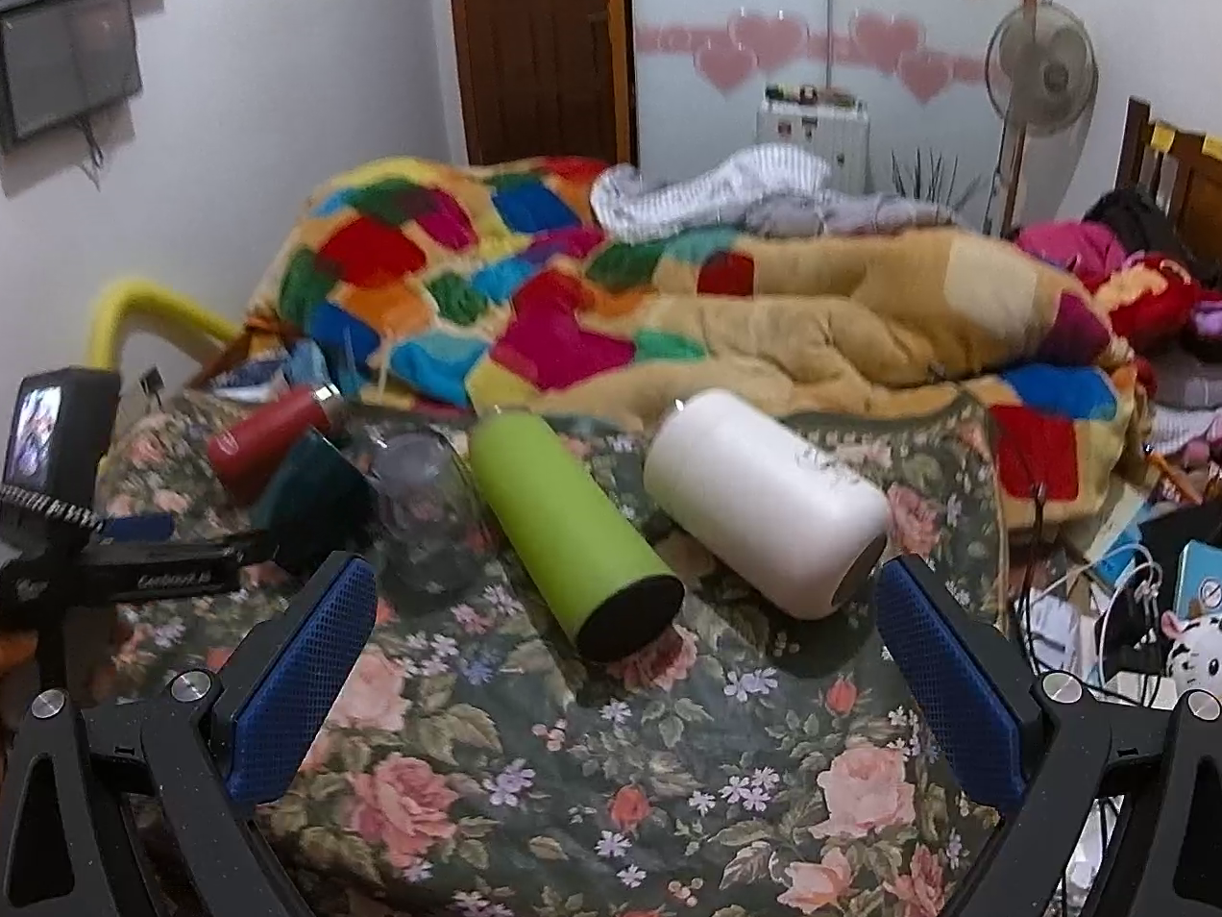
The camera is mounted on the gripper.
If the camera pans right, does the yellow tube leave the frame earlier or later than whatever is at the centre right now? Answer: Earlier
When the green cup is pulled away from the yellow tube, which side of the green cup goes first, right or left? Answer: Right
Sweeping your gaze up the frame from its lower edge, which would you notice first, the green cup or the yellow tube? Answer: The green cup
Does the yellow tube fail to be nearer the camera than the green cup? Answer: Yes
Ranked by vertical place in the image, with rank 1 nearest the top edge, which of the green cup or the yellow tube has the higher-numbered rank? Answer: The green cup
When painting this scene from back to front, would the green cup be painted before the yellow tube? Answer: No
